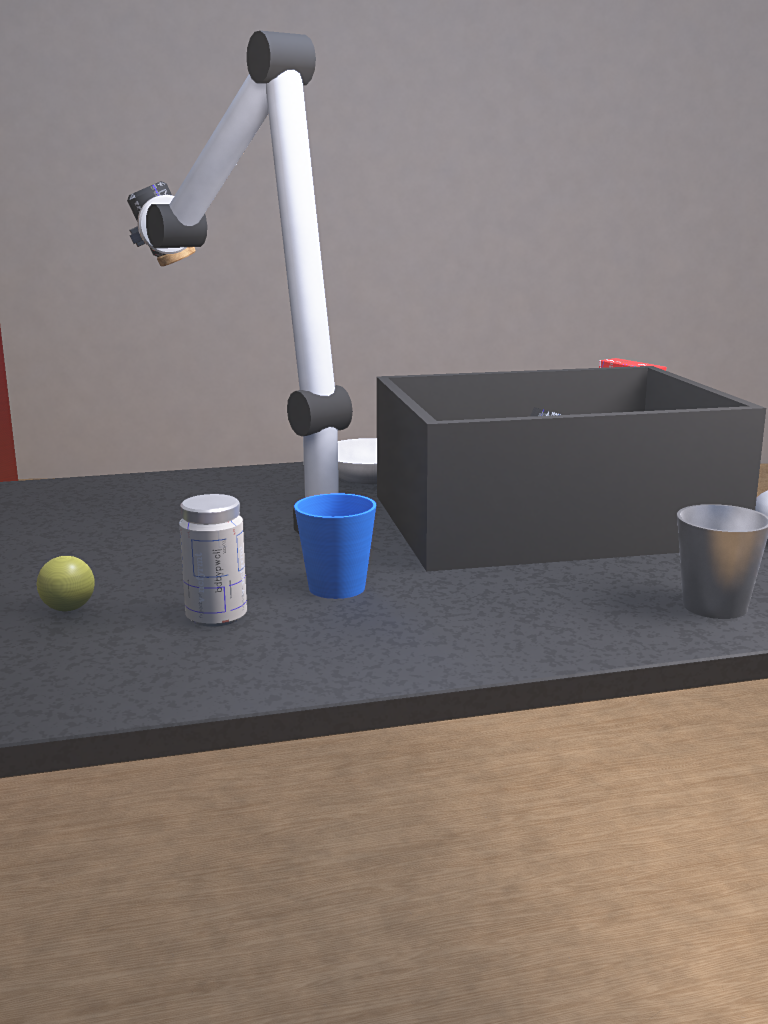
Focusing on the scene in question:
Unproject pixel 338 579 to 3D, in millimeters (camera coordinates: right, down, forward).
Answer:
(-48, 71, 1077)

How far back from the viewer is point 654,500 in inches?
46.92

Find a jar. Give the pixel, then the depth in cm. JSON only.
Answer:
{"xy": [213, 559], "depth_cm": 99.3}

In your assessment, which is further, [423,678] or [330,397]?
[330,397]

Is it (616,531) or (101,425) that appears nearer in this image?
(616,531)

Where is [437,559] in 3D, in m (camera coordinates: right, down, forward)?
(0.060, 0.054, 1.161)

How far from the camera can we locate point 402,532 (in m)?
1.283

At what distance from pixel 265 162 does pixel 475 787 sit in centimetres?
280.9

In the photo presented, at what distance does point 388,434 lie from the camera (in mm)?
1333

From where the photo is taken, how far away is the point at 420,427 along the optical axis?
1.147m

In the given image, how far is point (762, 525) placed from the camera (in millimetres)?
1039

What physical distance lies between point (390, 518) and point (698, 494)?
38.9 cm

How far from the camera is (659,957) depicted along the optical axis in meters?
1.640

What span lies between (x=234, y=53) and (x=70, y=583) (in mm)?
3415

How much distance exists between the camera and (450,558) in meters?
1.164

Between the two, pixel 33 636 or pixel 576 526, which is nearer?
pixel 33 636

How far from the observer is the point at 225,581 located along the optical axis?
1003 millimetres

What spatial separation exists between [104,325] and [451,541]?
11.012 feet

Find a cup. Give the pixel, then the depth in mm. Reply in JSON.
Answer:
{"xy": [336, 542], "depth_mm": 1059}
